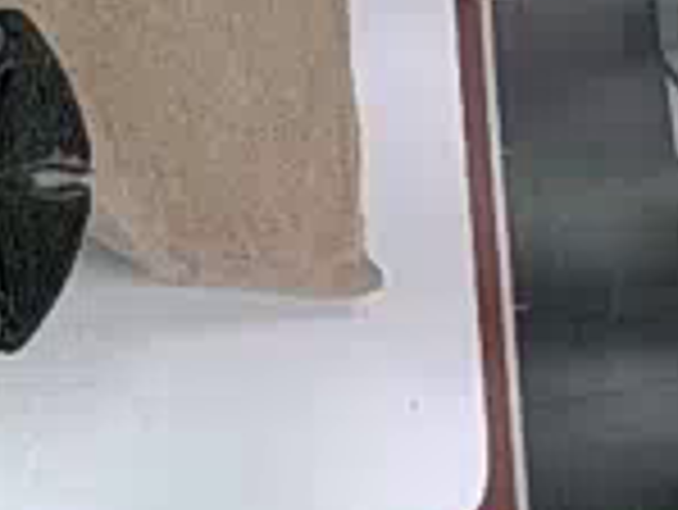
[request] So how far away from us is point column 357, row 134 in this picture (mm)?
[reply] I'd estimate 505 mm.
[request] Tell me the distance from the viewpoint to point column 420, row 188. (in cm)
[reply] It's roughly 57.3 cm from the lens.
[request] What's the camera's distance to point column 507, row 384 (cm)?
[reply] Maybe 311.9 cm.
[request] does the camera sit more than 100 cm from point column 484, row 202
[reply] Yes.
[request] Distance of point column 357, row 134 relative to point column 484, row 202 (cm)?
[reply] That's roughly 264.2 cm.
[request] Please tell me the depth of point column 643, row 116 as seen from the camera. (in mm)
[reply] Roughly 5674 mm.
